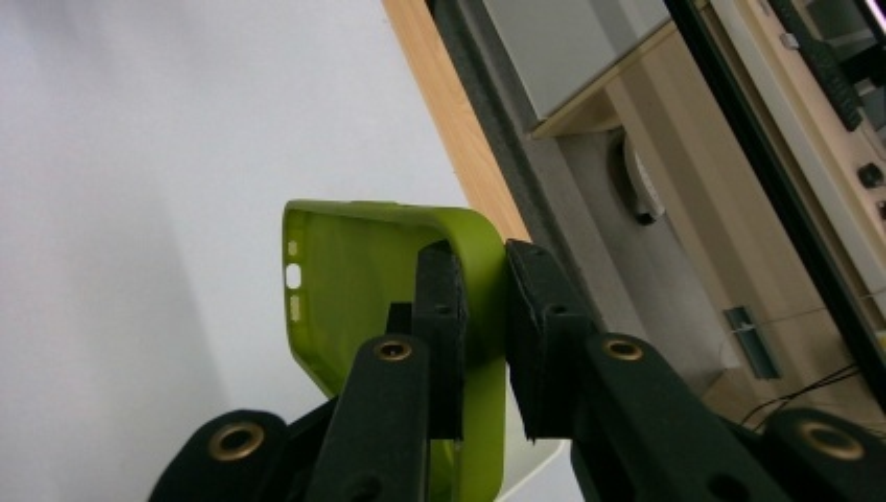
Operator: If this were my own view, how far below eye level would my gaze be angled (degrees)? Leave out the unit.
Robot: 50
